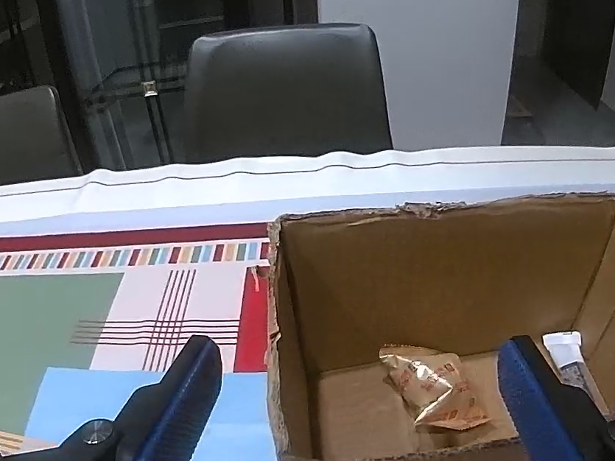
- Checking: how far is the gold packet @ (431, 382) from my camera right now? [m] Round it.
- 0.28 m
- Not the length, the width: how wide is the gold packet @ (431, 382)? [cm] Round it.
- 4 cm
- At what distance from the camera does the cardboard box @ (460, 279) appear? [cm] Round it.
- 29 cm
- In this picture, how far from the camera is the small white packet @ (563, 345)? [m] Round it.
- 0.32 m
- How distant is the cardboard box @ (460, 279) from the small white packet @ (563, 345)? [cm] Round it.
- 12 cm
